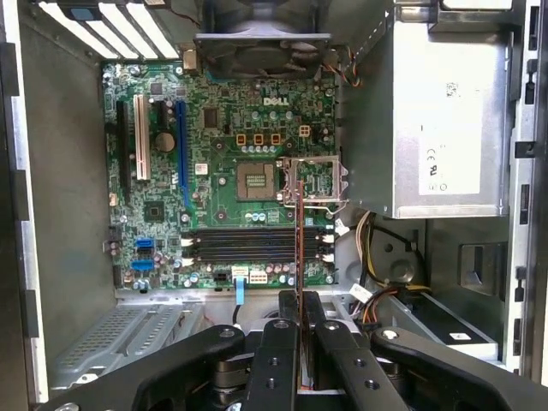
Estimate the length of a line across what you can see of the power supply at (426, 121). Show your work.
Real size ≈ 12.7 cm
Edge pixels: (426, 24), (426, 217)
Size in the image = 217 - 24 = 193 px
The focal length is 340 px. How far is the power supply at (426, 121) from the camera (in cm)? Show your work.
Depth = focal length * real size / size in the image = 340 * 12.7 / 193 = 22.4 cm
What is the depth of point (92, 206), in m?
0.335
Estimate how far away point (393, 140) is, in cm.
22.7
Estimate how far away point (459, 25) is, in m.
0.212
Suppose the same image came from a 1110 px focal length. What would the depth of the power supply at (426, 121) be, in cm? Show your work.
Depth = focal length * real size / size in the image = 1110 * 12.7 / 193 = 73.0 cm
